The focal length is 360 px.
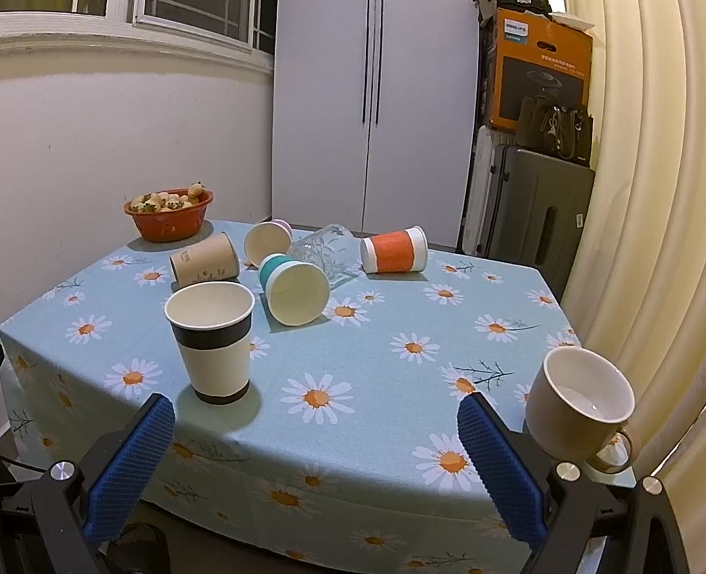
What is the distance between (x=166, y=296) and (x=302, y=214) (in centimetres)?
148.4

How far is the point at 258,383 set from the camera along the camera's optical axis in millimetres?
318

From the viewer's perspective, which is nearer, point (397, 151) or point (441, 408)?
point (441, 408)

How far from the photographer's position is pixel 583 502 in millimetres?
55

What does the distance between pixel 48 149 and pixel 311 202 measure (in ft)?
4.539

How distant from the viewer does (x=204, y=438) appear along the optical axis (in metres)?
0.257

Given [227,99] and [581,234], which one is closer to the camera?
[581,234]

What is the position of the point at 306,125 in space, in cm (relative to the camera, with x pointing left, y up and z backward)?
(21.6, 82.2, -165.1)

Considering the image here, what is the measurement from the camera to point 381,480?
0.783 feet

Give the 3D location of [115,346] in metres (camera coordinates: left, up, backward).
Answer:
(0.269, -0.066, -0.332)

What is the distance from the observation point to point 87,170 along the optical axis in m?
0.684

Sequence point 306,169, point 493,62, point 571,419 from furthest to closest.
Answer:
point 306,169, point 493,62, point 571,419

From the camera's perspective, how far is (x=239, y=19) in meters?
1.218

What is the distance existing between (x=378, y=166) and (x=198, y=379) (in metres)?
1.589

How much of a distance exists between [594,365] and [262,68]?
5.814 feet

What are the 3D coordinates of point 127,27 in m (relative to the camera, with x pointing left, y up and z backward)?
(0.592, 0.740, -0.628)

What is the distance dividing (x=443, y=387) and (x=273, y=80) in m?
1.806

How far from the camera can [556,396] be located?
0.234m

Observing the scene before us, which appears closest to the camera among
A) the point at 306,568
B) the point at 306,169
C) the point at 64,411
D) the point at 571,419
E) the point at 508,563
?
the point at 571,419

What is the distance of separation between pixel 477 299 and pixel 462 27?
1.512m

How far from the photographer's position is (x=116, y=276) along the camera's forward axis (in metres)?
0.477

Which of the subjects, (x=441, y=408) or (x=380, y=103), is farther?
(x=380, y=103)

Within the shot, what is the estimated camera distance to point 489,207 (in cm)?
136.1
